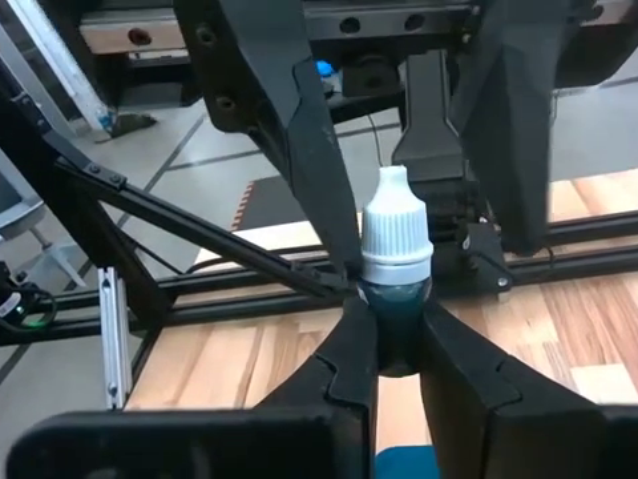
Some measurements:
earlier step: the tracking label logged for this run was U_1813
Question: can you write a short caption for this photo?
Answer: black robot grippers hold a small dark bottle with a white ribbed cap above a wooden table.

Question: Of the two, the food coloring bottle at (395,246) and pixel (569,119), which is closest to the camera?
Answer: The food coloring bottle at (395,246)

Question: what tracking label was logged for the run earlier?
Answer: U_1813

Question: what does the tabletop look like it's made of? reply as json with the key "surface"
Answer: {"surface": "light wood"}

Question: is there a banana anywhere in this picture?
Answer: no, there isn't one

